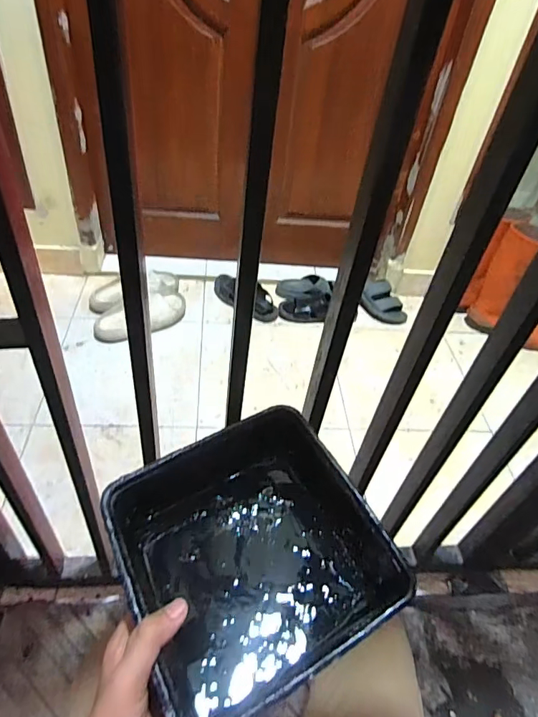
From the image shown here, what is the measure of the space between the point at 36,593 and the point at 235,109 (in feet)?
4.37

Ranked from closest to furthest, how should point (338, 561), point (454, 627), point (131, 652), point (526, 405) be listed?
point (131, 652), point (338, 561), point (526, 405), point (454, 627)

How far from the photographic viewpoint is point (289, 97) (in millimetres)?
1312

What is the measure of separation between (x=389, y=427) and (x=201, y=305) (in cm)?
109.1

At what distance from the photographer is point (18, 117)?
122.7 cm

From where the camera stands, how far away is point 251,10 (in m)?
1.18

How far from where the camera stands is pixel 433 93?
1290mm

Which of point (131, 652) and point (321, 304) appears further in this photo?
point (321, 304)

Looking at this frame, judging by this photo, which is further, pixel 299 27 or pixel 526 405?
pixel 299 27

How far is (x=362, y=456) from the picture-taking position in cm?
65.8

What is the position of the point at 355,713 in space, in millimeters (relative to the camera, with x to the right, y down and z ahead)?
(122, 498, 681)

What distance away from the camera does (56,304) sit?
4.781ft

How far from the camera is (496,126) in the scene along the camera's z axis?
361 mm

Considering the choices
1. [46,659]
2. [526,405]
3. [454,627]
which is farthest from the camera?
[454,627]

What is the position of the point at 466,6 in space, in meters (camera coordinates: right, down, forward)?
(0.501, -0.896, 1.128)

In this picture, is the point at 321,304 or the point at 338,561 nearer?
the point at 338,561

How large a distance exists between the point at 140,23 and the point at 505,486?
4.588 ft

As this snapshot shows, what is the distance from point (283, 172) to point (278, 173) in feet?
0.07

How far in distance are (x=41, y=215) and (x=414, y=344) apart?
136.5 centimetres

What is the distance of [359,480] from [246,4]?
1236mm

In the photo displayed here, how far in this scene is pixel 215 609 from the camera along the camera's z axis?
0.40 meters

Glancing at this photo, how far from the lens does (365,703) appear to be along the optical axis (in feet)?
2.26

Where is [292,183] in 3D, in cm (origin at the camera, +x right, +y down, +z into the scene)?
(7.7, -57.7, 147.9)
